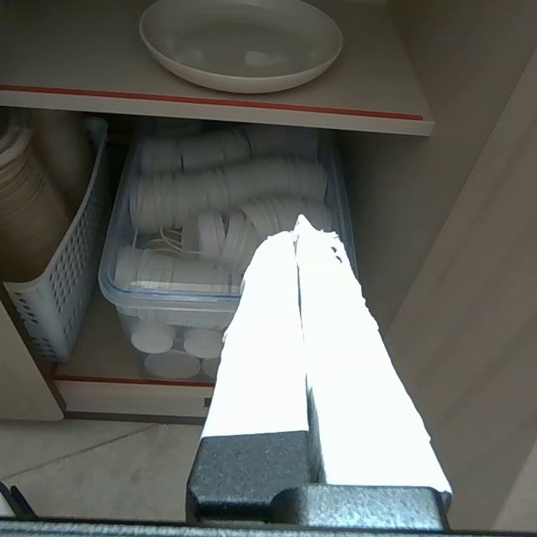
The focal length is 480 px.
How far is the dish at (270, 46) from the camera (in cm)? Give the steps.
True size: about 19.6 cm
Edges: (147, 46), (341, 46)
Size in the image = 341 - 147 = 194 px
Distance from the camera = focal length * true size / size in the image = 480 * 19.6 / 194 = 48.5 cm
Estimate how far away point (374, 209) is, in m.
0.597
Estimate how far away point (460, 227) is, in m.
0.382
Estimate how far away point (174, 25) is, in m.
0.508
